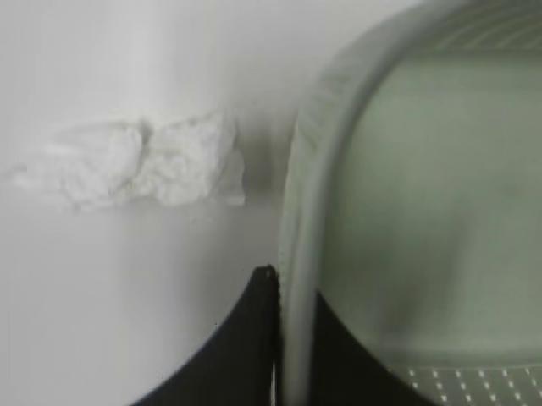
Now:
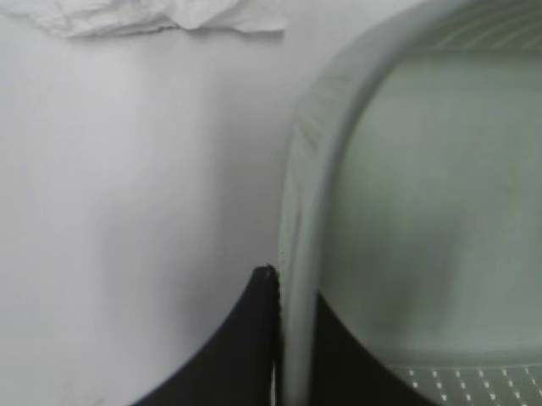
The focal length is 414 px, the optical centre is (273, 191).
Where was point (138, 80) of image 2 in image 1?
[119, 246]
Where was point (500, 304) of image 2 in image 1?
out of view
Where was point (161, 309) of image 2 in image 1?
out of view
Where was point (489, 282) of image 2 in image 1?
hidden
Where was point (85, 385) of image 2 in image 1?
out of view
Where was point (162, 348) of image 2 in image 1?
out of view
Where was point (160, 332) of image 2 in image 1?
out of view
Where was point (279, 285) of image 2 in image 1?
on the gripper
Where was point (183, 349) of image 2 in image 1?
out of view
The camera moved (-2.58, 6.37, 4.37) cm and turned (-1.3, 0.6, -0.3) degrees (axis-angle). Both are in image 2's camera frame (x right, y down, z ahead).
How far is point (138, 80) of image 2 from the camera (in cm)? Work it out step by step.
In image 1: (119, 246)
Lens distortion: small
Without the rotation = (119, 246) rotated by (1.3, -0.6, 0.3) degrees = (114, 236)
Shift in y = 236 - 80 = 156 px
Pixels from centre = 236 - 191 = 45 px
Depth = (focal length · move down - pixels from centre · move ahead) / shift = (414 · 6.37 - 45 · 4.37) / 156 = (2637.18 - 196.65) / 156 = 2440.53 / 156 = 15.6 cm
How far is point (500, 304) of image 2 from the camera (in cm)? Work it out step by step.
In image 1: out of view, so can't triangulate
Estimated depth ≈ 18.7 cm
